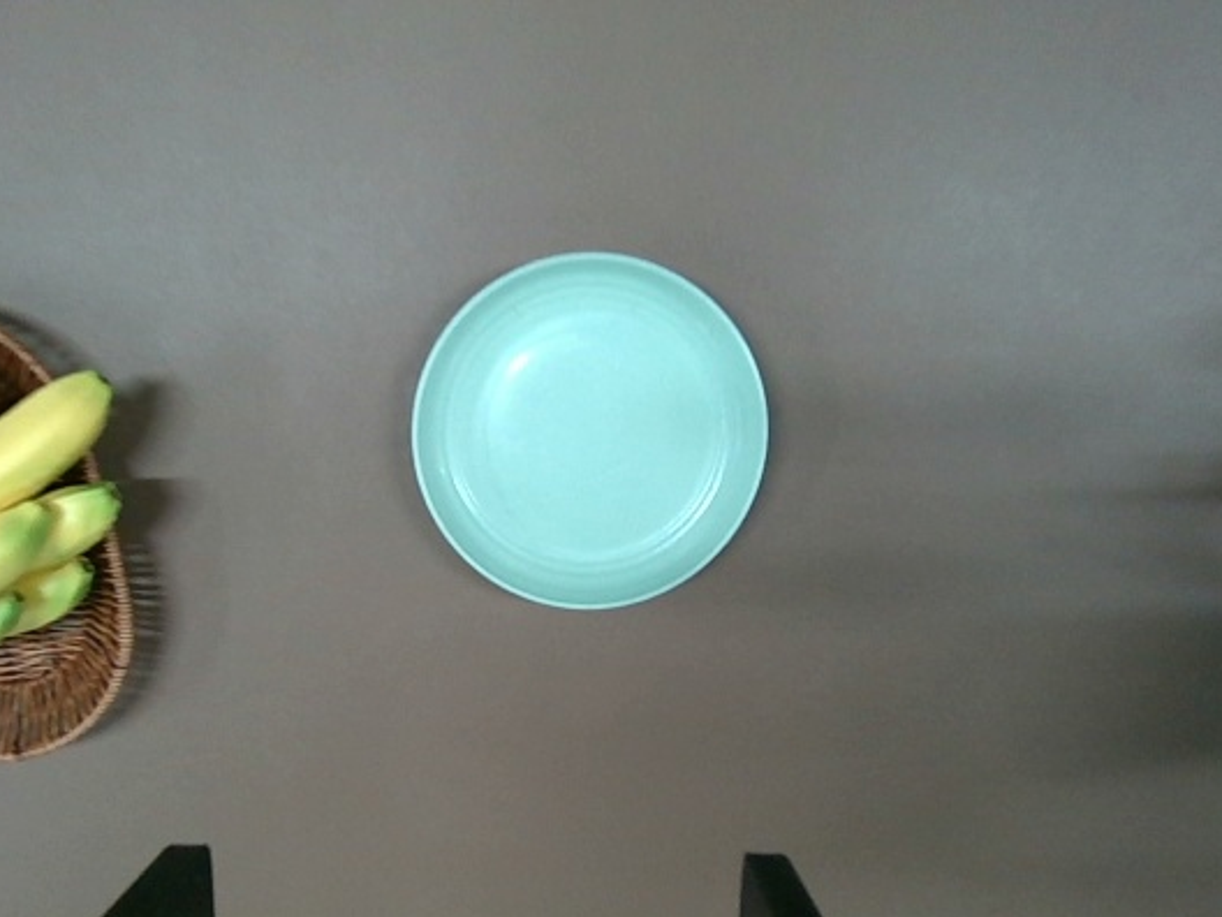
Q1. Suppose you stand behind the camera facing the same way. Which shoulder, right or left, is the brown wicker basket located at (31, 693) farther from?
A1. Right

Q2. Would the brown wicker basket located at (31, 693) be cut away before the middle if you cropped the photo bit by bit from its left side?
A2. Yes

